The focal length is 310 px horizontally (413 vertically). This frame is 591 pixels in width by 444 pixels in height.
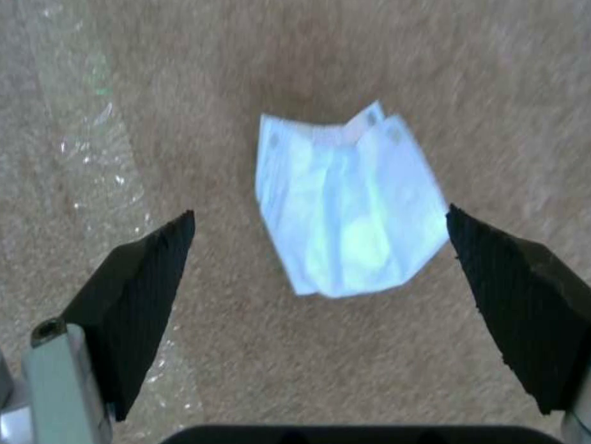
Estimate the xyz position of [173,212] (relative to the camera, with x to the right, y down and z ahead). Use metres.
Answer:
(-0.077, -0.005, 0.197)

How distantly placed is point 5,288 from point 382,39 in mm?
264

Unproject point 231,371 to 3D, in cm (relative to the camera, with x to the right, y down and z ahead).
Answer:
(-4.0, 7.0, 19.6)

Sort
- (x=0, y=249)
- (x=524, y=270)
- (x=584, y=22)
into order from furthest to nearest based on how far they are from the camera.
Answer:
(x=584, y=22) → (x=0, y=249) → (x=524, y=270)

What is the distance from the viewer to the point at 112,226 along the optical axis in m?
0.192

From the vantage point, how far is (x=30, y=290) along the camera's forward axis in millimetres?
187

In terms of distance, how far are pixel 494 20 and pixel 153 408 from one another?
302 mm

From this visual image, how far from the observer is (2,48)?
191mm

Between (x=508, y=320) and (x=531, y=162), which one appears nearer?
(x=508, y=320)

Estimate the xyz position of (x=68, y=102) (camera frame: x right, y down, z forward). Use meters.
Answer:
(-0.141, -0.056, 0.193)

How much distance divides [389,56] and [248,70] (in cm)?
9.6

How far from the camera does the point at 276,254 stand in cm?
20.1

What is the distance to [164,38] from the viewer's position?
0.199m

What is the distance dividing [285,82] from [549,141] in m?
0.191

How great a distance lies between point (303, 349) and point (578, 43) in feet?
0.842

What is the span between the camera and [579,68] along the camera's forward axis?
0.733ft

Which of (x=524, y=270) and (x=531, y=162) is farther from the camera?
(x=531, y=162)

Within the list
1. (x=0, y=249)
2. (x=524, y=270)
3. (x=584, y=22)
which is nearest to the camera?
(x=524, y=270)

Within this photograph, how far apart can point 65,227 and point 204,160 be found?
89 mm

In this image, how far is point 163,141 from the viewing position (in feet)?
0.647

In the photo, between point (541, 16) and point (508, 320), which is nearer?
point (508, 320)

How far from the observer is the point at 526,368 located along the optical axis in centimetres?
8.5

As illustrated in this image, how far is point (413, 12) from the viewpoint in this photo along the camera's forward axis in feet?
0.702
